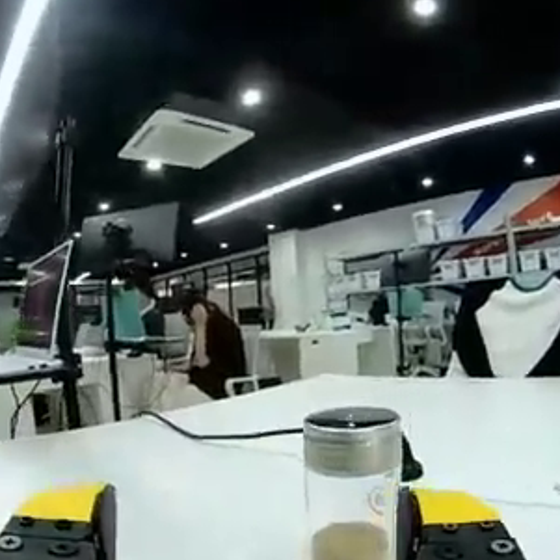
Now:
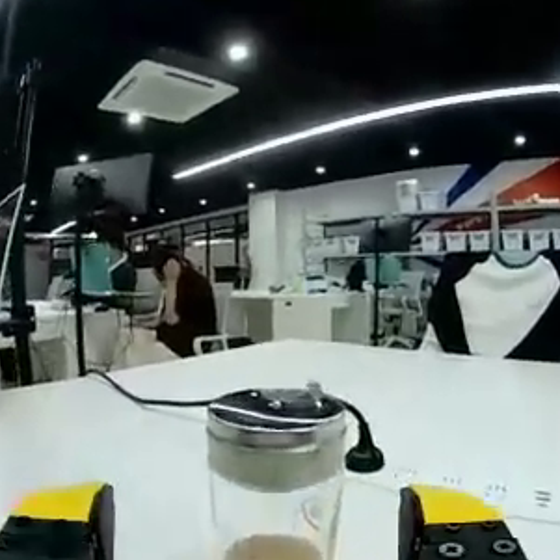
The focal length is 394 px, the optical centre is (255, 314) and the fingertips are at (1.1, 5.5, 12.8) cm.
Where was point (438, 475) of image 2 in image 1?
[455, 484]
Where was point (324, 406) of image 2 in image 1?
[382, 413]
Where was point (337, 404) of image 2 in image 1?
[391, 413]
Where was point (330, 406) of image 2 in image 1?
[387, 414]
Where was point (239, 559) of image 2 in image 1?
[323, 542]
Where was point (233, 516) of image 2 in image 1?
[321, 505]
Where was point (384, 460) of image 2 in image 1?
[422, 471]
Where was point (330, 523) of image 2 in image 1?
[390, 507]
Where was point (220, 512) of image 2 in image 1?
[312, 502]
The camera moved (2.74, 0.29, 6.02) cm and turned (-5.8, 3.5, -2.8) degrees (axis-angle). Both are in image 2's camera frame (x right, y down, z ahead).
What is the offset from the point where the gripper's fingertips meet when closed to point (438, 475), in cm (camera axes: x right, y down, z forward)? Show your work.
Same point in image 1: (455, 484)
Lens distortion: too large to triangulate
Estimated depth ≈ 30.0 cm
Right of the camera ≈ 16.1 cm
Down from the camera ≈ 14.3 cm
From the fingertips = (right, down, depth) - fingertips = (16.1, 14.3, 30.0) - (1.1, 5.5, 12.8) = (15.0, 8.8, 17.2) cm
Between the fingers? no
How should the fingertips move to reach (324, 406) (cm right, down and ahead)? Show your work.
Same point in image 1: (382, 413)
Lens distortion: too large to triangulate
Estimated depth ≈ 15.0 cm
Right of the camera = (x - centre x) · depth / focal length = (324 - 255) · 15.0 / 394 = 2.6 cm
Down from the camera = (y - centre y) · depth / focal length = (406 - 314) · 15.0 / 394 = 3.5 cm
From the fingertips = (right, down, depth) - fingertips = (2.6, 3.5, 15.0) - (1.1, 5.5, 12.8) = (1.5, -2.0, 2.2) cm
Between the fingers? no
